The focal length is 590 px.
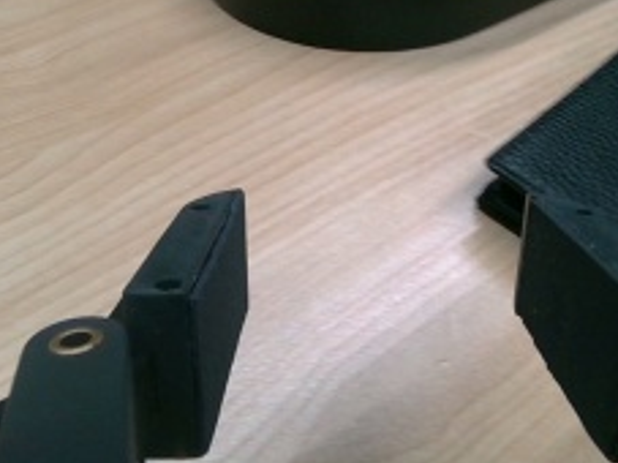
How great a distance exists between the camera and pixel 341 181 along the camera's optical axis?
180 mm

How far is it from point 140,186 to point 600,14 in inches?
7.81

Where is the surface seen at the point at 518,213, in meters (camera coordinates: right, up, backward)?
(0.059, 0.005, -0.166)

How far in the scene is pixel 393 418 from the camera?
5.28 inches

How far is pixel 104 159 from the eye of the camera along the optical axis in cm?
18.8

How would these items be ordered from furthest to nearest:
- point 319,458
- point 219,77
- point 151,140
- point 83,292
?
point 219,77, point 151,140, point 83,292, point 319,458

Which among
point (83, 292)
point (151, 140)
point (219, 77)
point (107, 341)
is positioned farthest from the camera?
point (219, 77)

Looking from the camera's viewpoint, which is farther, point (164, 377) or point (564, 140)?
point (564, 140)

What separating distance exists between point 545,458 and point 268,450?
0.197ft

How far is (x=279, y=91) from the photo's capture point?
208 mm

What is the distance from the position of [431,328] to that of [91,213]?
0.101m

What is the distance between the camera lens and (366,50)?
0.729ft

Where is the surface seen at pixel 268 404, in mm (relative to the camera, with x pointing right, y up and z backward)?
(-9, -39, -137)

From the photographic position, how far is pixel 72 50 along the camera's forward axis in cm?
22.5

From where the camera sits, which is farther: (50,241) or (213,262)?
(50,241)

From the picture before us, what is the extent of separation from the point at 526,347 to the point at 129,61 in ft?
0.557

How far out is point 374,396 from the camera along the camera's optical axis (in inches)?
5.41

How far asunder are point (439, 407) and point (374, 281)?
0.036m

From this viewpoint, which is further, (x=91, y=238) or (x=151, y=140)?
(x=151, y=140)

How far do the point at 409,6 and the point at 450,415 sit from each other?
0.144m

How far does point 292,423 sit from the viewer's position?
134 millimetres

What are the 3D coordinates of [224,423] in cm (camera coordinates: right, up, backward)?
(-1.9, -4.3, -13.4)

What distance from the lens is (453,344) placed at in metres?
0.145
